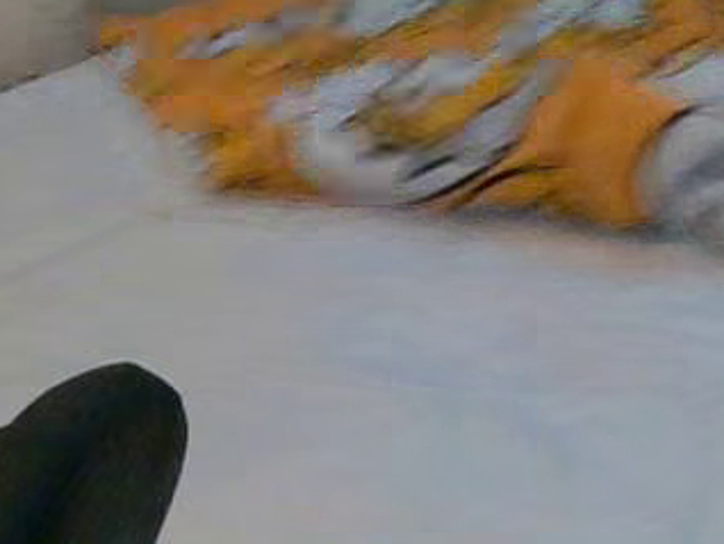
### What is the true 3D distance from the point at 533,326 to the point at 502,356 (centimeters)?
around 2.9 centimeters

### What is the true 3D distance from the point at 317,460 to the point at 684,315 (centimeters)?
around 19.7 centimeters

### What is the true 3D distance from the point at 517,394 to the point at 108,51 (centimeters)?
around 83.4 centimeters

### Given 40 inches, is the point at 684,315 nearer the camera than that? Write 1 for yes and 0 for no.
1

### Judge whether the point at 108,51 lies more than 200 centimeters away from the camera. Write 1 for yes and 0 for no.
0

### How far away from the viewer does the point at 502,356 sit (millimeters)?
around 464 millimeters

